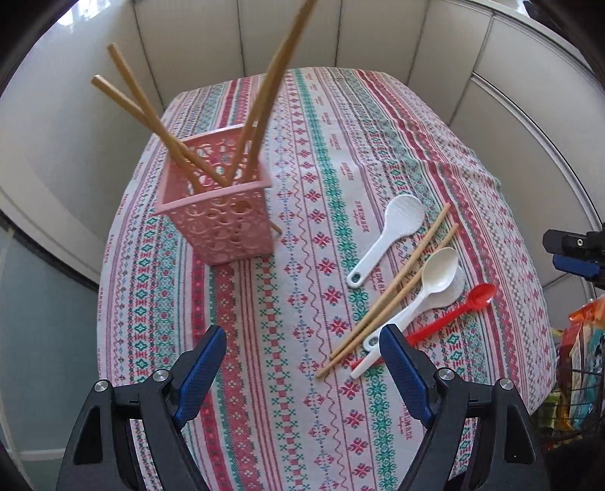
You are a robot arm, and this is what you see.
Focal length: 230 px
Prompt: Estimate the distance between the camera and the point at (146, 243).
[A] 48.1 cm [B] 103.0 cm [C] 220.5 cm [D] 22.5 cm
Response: D

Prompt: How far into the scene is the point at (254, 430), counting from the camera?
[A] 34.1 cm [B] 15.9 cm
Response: B

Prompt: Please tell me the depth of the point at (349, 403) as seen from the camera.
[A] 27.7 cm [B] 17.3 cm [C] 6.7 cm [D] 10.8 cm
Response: B

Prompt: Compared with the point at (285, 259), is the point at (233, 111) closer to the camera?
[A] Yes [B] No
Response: B

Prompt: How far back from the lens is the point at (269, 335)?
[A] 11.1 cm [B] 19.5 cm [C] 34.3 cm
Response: B

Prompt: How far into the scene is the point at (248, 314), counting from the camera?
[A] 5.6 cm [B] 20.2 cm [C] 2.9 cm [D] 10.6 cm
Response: B

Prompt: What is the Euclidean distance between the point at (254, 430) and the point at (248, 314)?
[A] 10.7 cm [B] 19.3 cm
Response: A

